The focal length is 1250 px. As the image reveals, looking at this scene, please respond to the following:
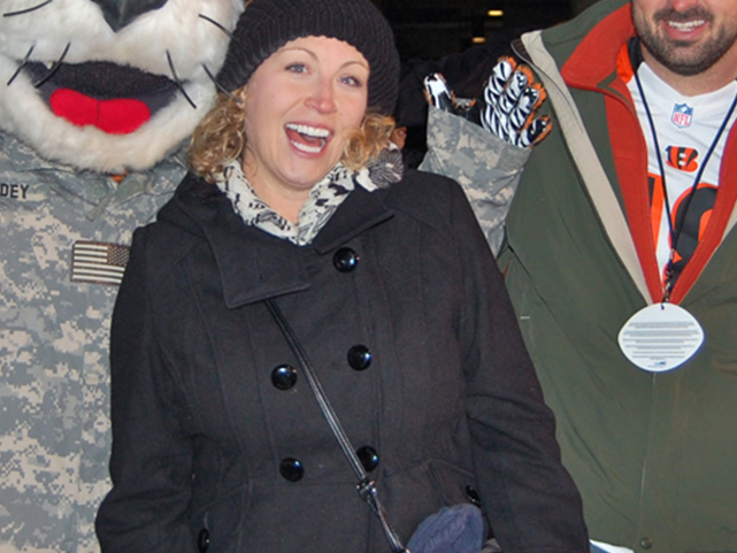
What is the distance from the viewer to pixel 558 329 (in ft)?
7.10

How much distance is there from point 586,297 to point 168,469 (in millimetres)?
821

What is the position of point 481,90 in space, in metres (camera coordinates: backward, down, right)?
(-2.03, -0.30, 0.18)

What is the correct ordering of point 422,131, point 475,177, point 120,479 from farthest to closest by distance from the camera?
point 422,131 → point 475,177 → point 120,479

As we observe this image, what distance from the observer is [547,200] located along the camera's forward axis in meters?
2.19

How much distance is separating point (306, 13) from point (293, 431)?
1.87ft

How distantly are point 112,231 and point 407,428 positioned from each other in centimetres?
54

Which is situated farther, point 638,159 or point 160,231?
point 638,159

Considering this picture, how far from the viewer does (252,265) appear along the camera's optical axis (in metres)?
1.66

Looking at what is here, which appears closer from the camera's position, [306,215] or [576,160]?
[306,215]

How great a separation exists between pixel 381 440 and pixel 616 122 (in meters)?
0.81

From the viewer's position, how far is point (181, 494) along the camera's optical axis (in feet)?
5.46

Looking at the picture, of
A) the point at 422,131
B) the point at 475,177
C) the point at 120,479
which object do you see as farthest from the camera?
the point at 422,131

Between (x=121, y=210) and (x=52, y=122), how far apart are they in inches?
6.7

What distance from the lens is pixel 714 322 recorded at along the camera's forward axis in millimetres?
2115

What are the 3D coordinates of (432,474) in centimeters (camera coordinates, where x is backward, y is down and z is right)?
(-167, 26, 8)

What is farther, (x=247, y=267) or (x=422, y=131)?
(x=422, y=131)

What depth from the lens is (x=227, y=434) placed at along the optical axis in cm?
163

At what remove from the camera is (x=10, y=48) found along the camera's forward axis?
179cm

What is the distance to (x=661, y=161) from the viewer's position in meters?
2.17

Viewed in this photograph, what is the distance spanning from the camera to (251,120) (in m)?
1.74

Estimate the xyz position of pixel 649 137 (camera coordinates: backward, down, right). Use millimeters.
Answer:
(-2186, -240, 480)

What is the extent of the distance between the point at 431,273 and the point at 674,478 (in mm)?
666
